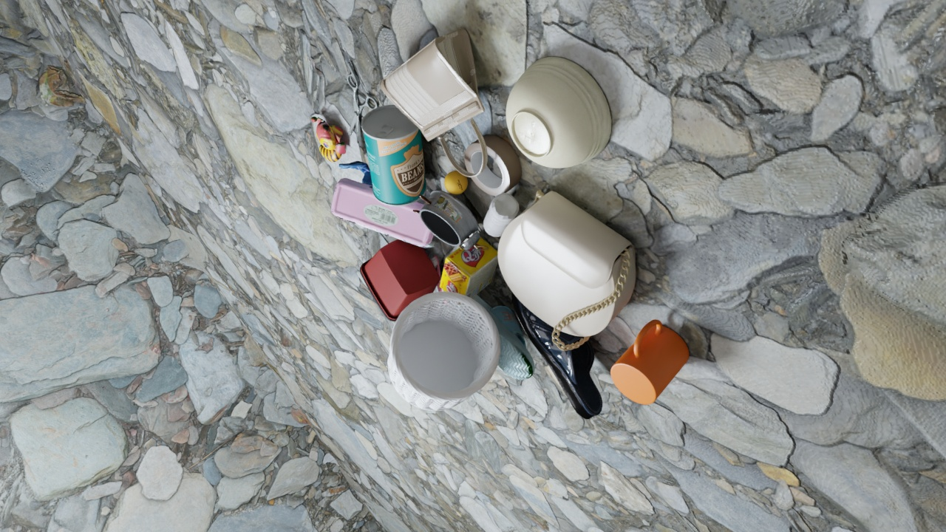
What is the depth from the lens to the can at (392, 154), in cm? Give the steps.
Opposite edges: (386, 105), (406, 204)
Physical size across the line of sight ≈ 17.5 cm
Size in pixels = sqrt((406 - 386)^2 + (204 - 105)^2) = 101 px
Focal length ≈ 680 px
Depth = focal length * physical size / size in pixels = 680 * 17.5 / 101 = 117.8 cm
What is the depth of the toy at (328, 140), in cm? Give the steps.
Opposite edges: (321, 114), (334, 162)
Physical size across the line of sight ≈ 10.0 cm
Size in pixels = sqrt((334 - 321)^2 + (162 - 114)^2) = 50 px
Depth = focal length * physical size / size in pixels = 680 * 10.0 / 50 = 136.0 cm
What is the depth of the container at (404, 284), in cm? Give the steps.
Opposite edges: (373, 296), (428, 254)
Physical size across the line of sight ≈ 14.7 cm
Size in pixels = sqrt((428 - 373)^2 + (296 - 254)^2) = 69 px
Depth = focal length * physical size / size in pixels = 680 * 14.7 / 69 = 144.9 cm
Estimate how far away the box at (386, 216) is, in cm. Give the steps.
Opposite edges: (330, 204), (433, 233)
Physical size across the line of sight ≈ 20.4 cm
Size in pixels = sqrt((433 - 330)^2 + (233 - 204)^2) = 107 px
Depth = focal length * physical size / size in pixels = 680 * 20.4 / 107 = 129.6 cm
